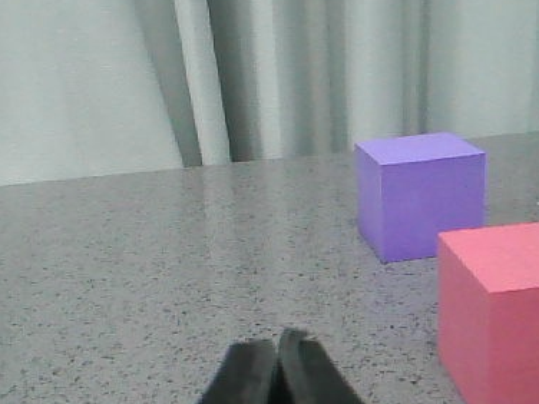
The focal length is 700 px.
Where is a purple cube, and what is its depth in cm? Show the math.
Position in the image: (420, 181)
Edges: (359, 200), (485, 194)
Apparent size = √((485 − 359)² + (200 − 194)²) = 126 px
Real size ≈ 7.6 cm
Distance = focal length × real size / apparent size = 700 × 7.6 / 126 = 42.2 cm
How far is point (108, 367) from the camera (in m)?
0.324
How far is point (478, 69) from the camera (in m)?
0.660
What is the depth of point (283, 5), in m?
0.620
